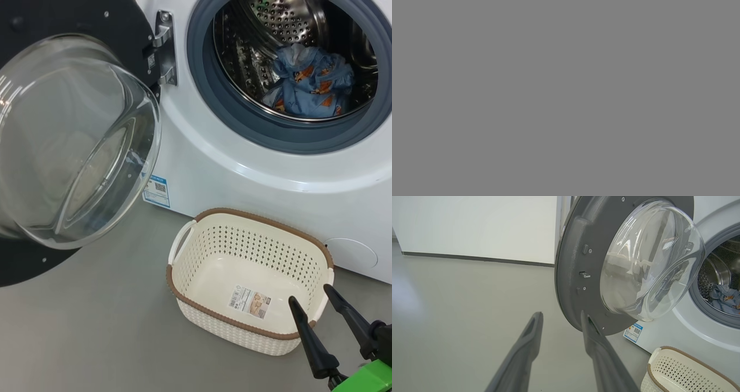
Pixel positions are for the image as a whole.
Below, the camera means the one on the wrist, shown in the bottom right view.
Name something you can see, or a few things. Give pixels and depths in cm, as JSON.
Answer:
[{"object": "washing machine door", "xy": [569, 260], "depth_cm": 23.9}]

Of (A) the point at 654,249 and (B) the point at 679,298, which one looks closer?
(A) the point at 654,249

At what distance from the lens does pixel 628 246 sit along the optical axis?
0.26m

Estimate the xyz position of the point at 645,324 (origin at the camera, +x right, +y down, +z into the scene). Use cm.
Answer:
(35.6, 13.8, 62.8)

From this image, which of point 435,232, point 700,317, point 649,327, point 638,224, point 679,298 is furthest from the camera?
point 435,232

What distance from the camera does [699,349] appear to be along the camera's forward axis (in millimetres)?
503

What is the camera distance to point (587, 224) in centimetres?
21.9

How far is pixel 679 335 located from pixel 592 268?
52.2 centimetres

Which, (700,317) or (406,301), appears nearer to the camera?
(700,317)

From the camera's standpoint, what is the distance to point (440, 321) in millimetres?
683

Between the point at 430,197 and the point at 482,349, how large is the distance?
165.8 cm

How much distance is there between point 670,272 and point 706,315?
34.7cm

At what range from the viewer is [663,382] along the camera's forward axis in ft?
1.83

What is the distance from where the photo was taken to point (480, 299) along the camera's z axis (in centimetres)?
89.0

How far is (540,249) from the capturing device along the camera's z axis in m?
1.54

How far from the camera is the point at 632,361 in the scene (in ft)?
2.07

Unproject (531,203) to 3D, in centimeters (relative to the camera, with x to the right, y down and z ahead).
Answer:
(-33.6, -87.1, 131.3)

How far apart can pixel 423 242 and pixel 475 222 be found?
617 millimetres
